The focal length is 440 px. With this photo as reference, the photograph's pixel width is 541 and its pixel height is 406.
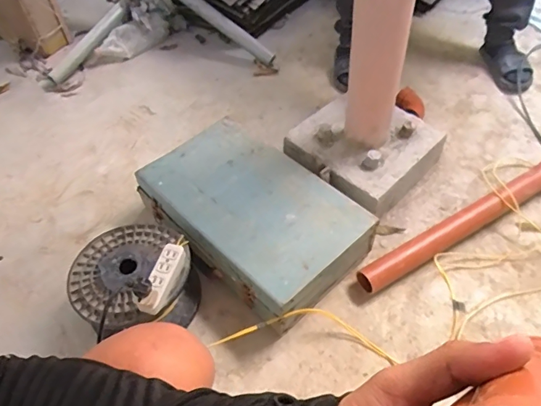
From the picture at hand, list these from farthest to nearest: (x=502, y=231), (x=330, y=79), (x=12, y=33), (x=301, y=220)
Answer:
(x=12, y=33) → (x=330, y=79) → (x=502, y=231) → (x=301, y=220)

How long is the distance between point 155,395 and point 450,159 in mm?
1100

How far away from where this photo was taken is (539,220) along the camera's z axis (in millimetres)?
1056

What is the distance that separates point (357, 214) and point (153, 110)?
0.784 m

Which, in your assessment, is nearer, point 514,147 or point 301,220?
point 301,220

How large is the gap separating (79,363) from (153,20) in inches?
58.13

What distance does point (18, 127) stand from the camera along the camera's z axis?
4.291ft

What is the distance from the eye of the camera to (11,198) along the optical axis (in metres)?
1.160

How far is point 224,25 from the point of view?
1478 mm

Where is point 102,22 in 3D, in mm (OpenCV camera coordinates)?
(-570, -610, 1476)

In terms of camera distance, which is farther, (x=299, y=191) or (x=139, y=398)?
(x=299, y=191)

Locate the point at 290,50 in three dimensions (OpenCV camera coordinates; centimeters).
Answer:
(6.7, -52.6, 152.6)

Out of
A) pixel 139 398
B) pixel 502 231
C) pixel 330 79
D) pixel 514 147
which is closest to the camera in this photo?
pixel 139 398

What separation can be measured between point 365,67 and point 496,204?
444 mm

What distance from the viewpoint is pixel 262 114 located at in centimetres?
132.4

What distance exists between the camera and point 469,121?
4.262 ft

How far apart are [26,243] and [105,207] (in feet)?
0.692

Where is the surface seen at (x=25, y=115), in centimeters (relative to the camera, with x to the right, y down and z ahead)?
(-77.6, -27.7, 135.9)

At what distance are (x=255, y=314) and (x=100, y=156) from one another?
2.210ft

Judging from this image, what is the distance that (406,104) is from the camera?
127.1 cm

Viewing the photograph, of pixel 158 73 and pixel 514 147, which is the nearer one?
pixel 514 147

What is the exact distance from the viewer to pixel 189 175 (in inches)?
40.73

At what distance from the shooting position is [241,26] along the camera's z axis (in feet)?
4.975
